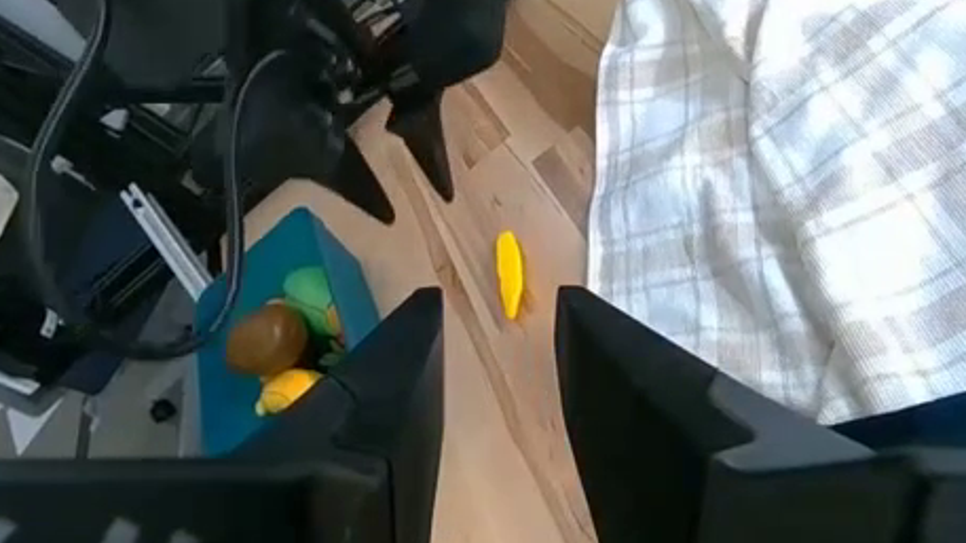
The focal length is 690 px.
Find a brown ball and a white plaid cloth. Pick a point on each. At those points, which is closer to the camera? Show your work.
Brown ball: at (267, 341), depth ≈ 47.7 cm
White plaid cloth: at (848, 210), depth ≈ 33.0 cm
Comparison: 33.0 < 47.7
Answer: white plaid cloth
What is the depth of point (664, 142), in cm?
43.9
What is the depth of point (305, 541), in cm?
3.5
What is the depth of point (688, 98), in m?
0.451
